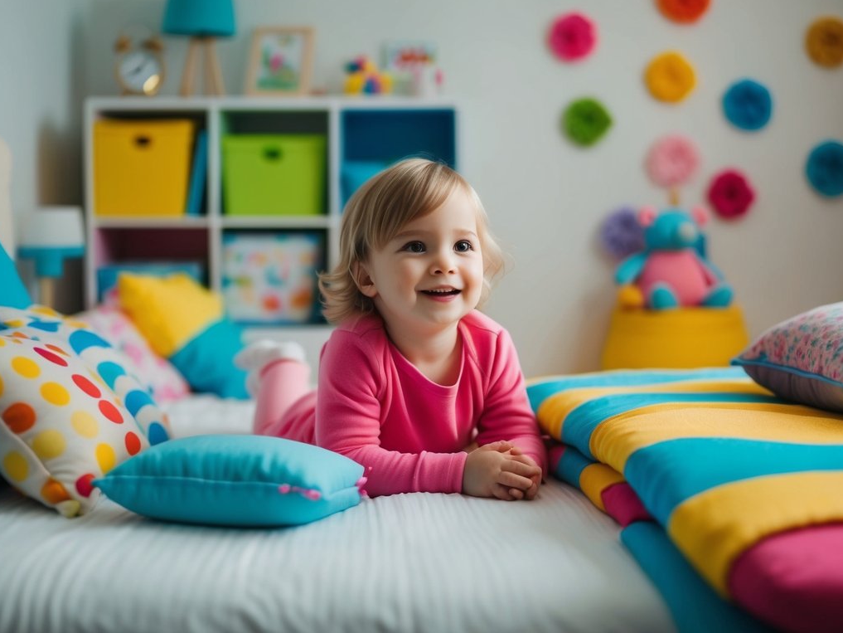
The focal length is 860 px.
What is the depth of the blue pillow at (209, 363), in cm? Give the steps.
Endpoints: (224, 317), (224, 398)
True span ≈ 22.8 cm
Span in pixels = 398 − 317 = 81 px
Distance = focal length × true span / span in pixels = 860 × 22.8 / 81 = 242.1 cm
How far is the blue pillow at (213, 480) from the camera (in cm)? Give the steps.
Endpoints: (94, 480), (364, 480)
True span ≈ 32.9 cm
Span in pixels = 364 − 94 = 270 px
Distance = focal length × true span / span in pixels = 860 × 32.9 / 270 = 104.8 cm
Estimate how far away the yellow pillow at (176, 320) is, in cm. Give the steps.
Endpoints: (119, 306), (222, 306)
True span ≈ 30.0 cm
Span in pixels = 222 − 119 = 103 px
Distance = focal length × true span / span in pixels = 860 × 30.0 / 103 = 250.5 cm
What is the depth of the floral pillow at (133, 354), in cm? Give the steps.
Endpoints: (93, 308), (182, 399)
True span ≈ 34.6 cm
Span in pixels = √((182 − 93)² + (399 − 308)²) = 127 px
Distance = focal length × true span / span in pixels = 860 × 34.6 / 127 = 234.3 cm
